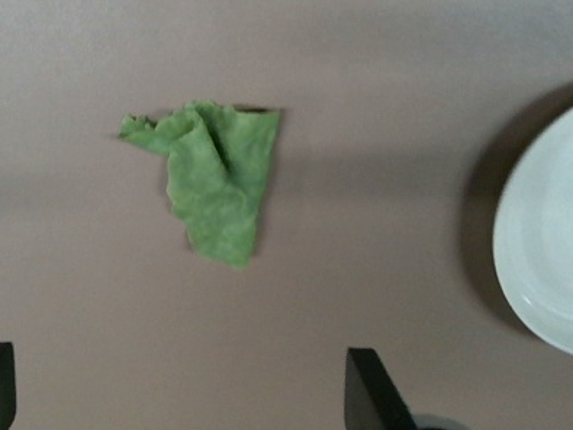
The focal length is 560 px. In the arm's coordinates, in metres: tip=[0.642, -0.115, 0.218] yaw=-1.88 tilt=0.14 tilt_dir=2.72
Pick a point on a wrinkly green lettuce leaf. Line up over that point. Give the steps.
Wrinkly green lettuce leaf: pixel (216, 147)
Where the gripper would land: (205, 186)
Offset right in the picture ~ 0.008 m
Offset up in the picture ~ 0.025 m
Picture right, in the arm's axes = (cos(yaw), sin(yaw)) = (cos(-1.88), sin(-1.88)) = (-0.304, -0.953)
Picture up, in the arm's axes = (-sin(yaw), cos(yaw)) = (0.953, -0.304)
Move = offset right * picture right + offset up * picture up = 0.008 * (-0.304, -0.953) + 0.025 * (0.953, -0.304) = (0.021, -0.015) m
New position = tip + move = (0.642, -0.115) + (0.021, -0.015) = (0.663, -0.130) m
Length of the move = sqrt(0.021**2 + (-0.015)**2) = 0.026 m
Lined up before moving (within 0.02 m)? 0.026 >= 0.02, so no
